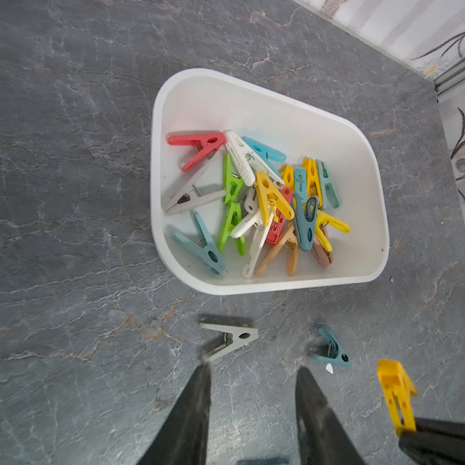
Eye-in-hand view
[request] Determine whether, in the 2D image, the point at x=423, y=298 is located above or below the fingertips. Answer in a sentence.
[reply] The point at x=423, y=298 appears above the fingertips in the 2D image.
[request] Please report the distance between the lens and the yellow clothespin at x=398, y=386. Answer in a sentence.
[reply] The yellow clothespin at x=398, y=386 sits about 0.147m away.
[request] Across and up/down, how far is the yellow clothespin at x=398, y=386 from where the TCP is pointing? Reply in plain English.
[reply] Needs 0.084m to the right and 0.053m down to point at the yellow clothespin at x=398, y=386.
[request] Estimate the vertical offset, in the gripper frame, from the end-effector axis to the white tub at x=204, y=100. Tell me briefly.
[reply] Approximately 0.080m up.
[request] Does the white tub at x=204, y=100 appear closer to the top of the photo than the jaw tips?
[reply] Yes.
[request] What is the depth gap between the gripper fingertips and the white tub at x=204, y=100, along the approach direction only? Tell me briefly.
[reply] Something like 0.182m.
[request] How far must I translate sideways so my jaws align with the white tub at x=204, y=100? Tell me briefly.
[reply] Estimate: 0.039m to the left.
